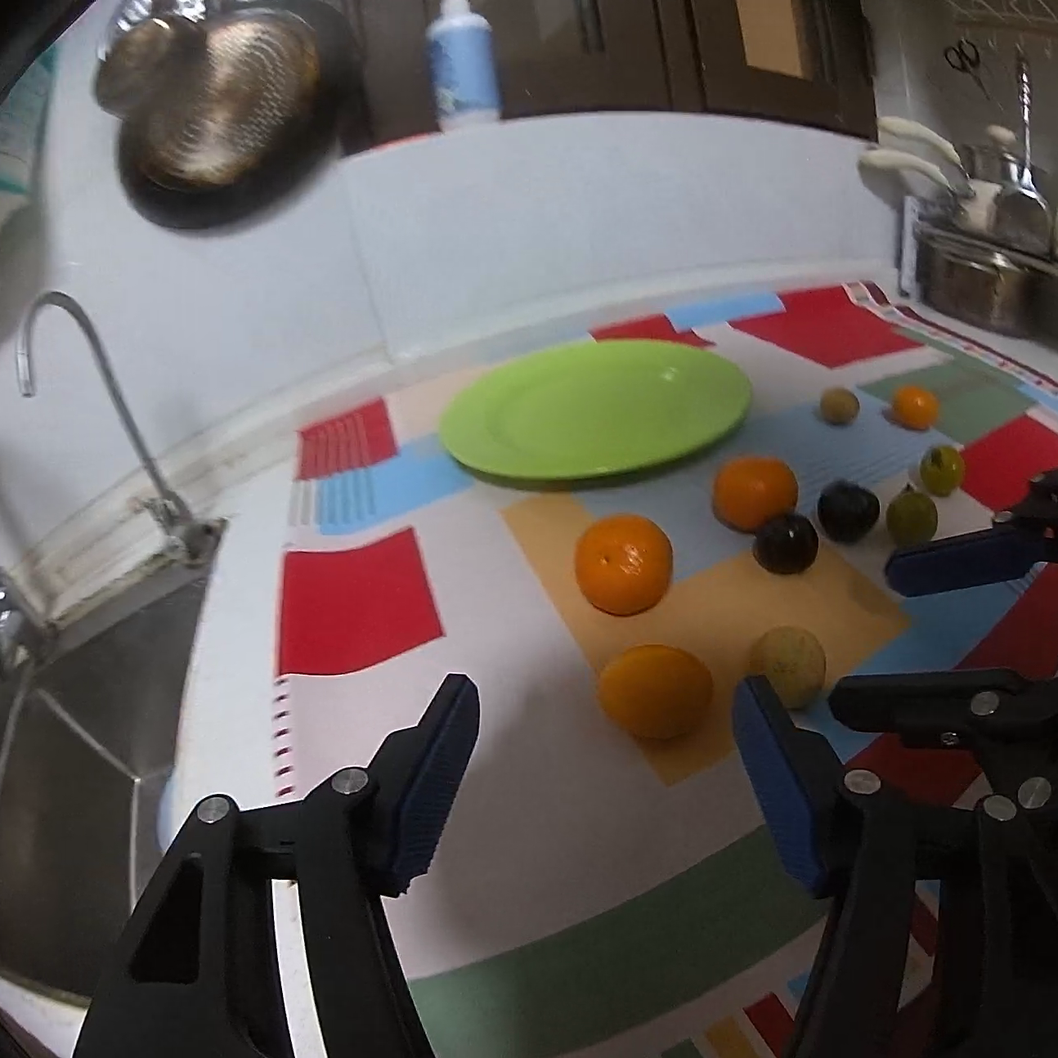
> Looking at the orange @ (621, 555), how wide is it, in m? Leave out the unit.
0.04
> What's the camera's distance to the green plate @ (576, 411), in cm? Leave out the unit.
35
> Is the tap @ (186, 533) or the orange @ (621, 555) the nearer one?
orange
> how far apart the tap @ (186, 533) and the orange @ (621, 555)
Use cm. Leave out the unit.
36
